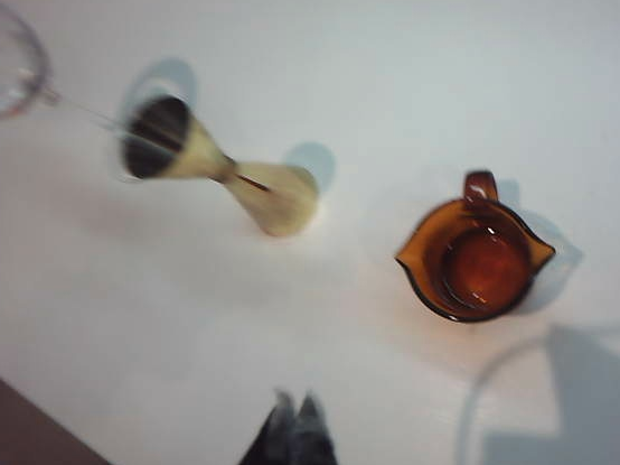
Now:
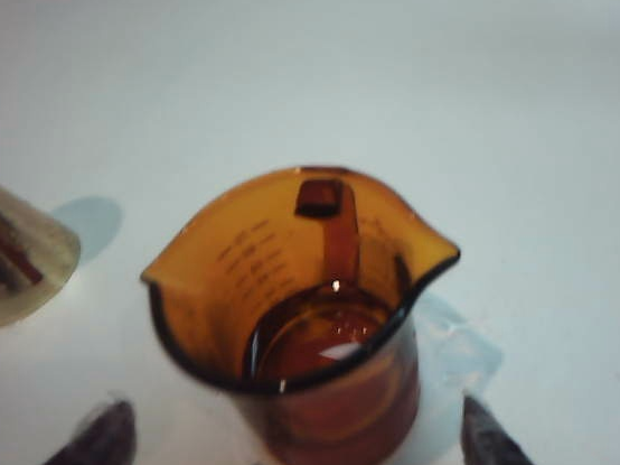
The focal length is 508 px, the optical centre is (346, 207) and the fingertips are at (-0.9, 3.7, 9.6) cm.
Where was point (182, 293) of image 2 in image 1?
[415, 261]
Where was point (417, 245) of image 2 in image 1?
[533, 243]
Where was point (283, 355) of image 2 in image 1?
[458, 260]
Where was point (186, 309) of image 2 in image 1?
[420, 271]
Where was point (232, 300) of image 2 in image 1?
[433, 250]
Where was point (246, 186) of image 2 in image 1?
[438, 208]
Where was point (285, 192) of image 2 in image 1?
[457, 205]
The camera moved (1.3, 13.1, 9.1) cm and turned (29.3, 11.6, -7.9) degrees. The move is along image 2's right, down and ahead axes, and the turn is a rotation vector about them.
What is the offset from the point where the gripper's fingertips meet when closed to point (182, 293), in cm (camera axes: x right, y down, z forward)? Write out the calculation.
Match in image 1: (415, 261)
Lens distortion: small
With the camera's turn undone = (415, 261) rotated by (-29.3, -11.6, 7.9) degrees = (282, 570)
Shift in y = 570 − 293 = 277 px
Pixels from centre = 570 − 207 = 363 px
Depth = (focal length × move down − pixels from centre × move ahead) ÷ shift = (508 × 13.1 − 363 × 9.1) ÷ 277 = (6654.8 − 3303.3) ÷ 277 = 3351.5 ÷ 277 = 12.1 cm
Right of the camera = (x − centre x) × depth ÷ focal length = (182 − 346) × 12.1 ÷ 508 = -3.9 cm
Down from the camera = (y − centre y) × depth ÷ focal length = (293 − 207) × 12.1 ÷ 508 = 2.0 cm
From the fingertips = (right, down, depth) − fingertips = (-3.9, 2.0, 12.1) − (-0.9, 3.7, 9.6) = (-3.0, -1.7, 2.5) cm
Between the fingers? no
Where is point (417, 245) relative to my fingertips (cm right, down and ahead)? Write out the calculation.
Match in image 1: (533, 243)
Lens distortion: small
With the camera's turn undone = (533, 243) rotated by (-29.3, -11.6, 7.9) degrees = (419, 554)
Shift in y = 554 − 245 = 309 px
Pixels from centre = 554 − 207 = 347 px
Depth = (focal length × move down − pixels from centre × move ahead) ÷ shift = (508 × 13.1 − 347 × 9.1) ÷ 309 = (6654.8 − 3157.7) ÷ 309 = 3497.1 ÷ 309 = 11.3 cm
Right of the camera = (x − centre x) × depth ÷ focal length = (417 − 346) × 11.3 ÷ 508 = 1.6 cm
Down from the camera = (y − centre y) × depth ÷ focal length = (245 − 207) × 11.3 ÷ 508 = 0.8 cm
From the fingertips = (right, down, depth) − fingertips = (1.6, 0.8, 11.3) − (-0.9, 3.7, 9.6) = (2.5, -2.9, 1.7) cm
Between the fingers? no
